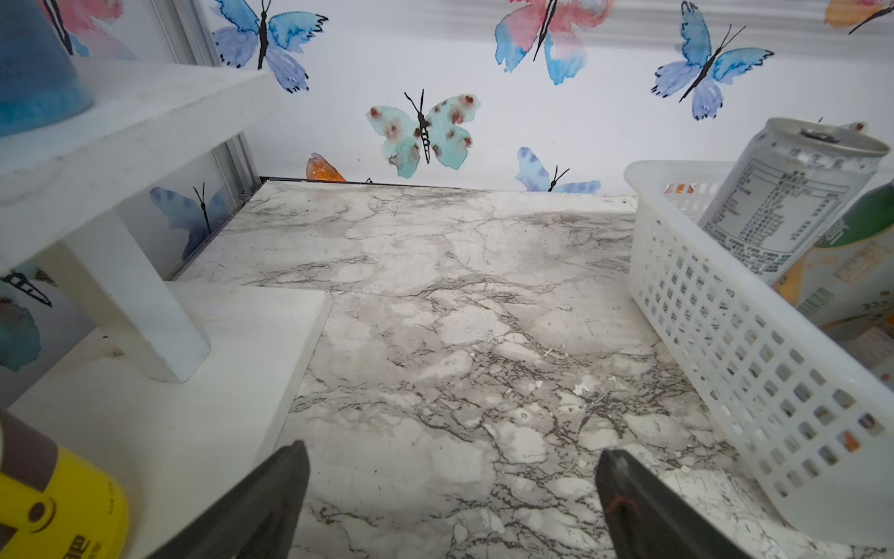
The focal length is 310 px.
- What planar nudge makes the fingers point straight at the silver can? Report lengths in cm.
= right 18.8, then up 6.6
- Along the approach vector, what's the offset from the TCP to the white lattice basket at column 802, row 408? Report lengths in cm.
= 3.7
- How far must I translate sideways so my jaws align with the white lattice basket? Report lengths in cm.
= right 15.5
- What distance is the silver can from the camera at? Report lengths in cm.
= 16.6
